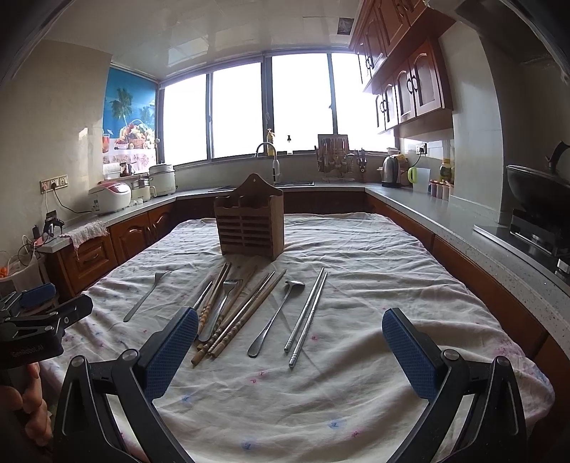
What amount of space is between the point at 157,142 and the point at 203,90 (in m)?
0.812

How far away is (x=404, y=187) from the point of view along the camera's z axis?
1.469 metres

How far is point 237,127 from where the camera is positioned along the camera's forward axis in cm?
204.3

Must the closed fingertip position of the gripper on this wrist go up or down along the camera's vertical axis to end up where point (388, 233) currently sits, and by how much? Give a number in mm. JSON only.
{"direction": "up", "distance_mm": 68}

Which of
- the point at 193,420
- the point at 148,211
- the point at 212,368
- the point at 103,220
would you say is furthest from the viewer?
the point at 148,211

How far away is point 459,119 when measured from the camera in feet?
2.096

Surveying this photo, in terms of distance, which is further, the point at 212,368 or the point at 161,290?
the point at 161,290

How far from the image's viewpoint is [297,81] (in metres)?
1.813

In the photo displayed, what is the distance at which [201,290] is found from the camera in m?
0.361

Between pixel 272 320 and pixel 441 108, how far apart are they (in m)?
1.116

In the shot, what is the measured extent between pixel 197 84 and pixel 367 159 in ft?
6.761

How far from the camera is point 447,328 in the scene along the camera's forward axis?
21.2cm

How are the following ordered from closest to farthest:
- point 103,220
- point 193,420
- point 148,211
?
point 193,420 < point 103,220 < point 148,211

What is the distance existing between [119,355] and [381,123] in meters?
2.130

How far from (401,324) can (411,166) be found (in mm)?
1975

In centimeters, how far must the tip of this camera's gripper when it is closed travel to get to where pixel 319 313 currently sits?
18.3

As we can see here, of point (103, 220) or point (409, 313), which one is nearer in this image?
point (409, 313)

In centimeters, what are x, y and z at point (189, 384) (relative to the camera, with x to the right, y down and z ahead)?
(-10.5, 14.7, 17.8)

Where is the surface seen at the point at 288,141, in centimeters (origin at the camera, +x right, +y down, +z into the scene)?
(-1.0, -96.0, 190.0)

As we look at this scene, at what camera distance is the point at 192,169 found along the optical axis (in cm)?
207.9

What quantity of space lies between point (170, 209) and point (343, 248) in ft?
4.825

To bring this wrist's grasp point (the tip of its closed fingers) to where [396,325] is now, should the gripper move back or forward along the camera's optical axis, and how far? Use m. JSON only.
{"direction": "back", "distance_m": 0.040}

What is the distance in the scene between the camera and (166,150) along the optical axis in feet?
7.096

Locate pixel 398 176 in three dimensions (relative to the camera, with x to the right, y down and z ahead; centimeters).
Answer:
(75.9, -47.5, 134.9)

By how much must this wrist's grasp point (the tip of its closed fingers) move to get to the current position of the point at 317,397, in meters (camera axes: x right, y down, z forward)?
(0.025, 0.106, 0.038)

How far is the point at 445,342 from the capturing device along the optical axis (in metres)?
0.202

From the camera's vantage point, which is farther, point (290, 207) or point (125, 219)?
point (290, 207)
